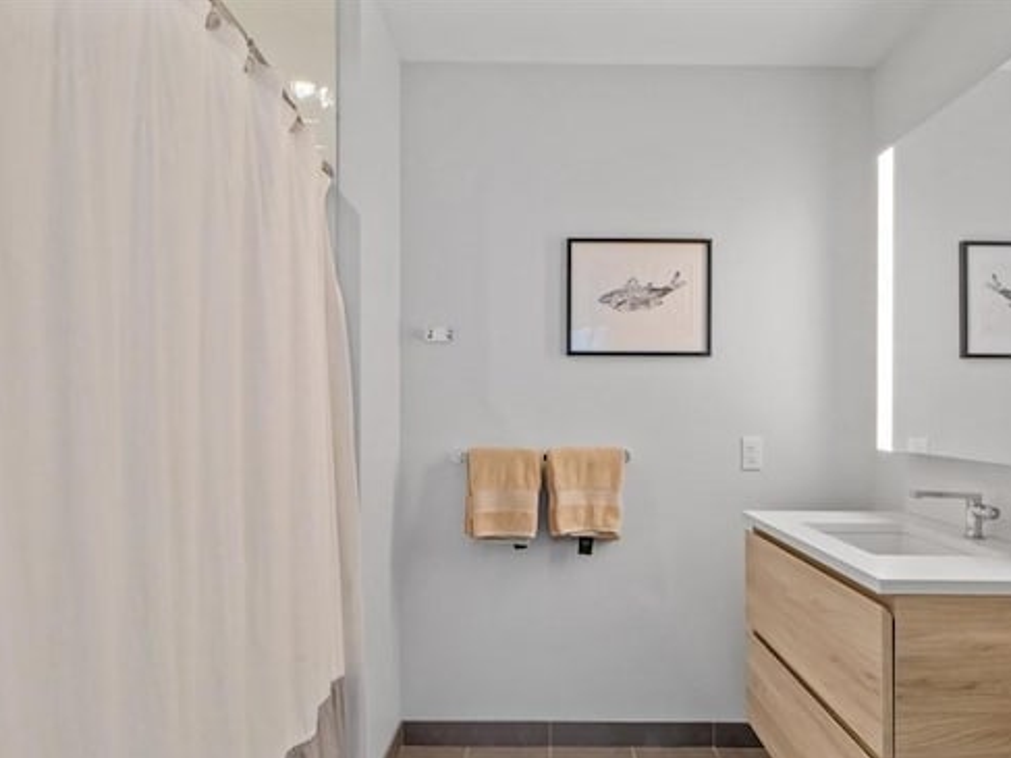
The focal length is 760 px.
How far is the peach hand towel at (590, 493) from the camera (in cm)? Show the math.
Edge pixels: (586, 446), (587, 538)
Physical span ≈ 32.4 cm
Apparent span = √((587 − 586)² + (538 − 446)²) = 92 px
Distance from the camera = focal length × physical span ÷ apparent span = 760 × 32.4 ÷ 92 = 267.7 cm
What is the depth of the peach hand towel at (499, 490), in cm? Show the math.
Edge pixels: (504, 448), (504, 540)
Physical span ≈ 32.3 cm
Apparent span = 540 − 448 = 92 px
Distance from the camera = focal length × physical span ÷ apparent span = 760 × 32.3 ÷ 92 = 266.8 cm
